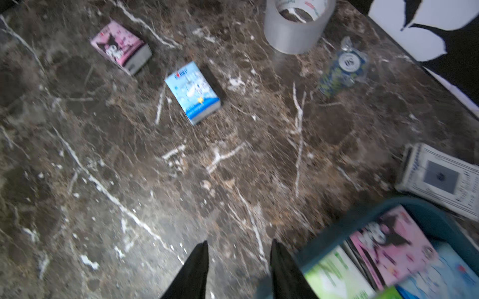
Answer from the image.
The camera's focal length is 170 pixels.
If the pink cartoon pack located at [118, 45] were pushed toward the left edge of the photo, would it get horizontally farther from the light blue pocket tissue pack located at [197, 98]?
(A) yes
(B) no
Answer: (A)
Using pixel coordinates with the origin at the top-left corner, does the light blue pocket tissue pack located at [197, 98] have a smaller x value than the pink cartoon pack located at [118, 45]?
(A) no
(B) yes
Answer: (A)
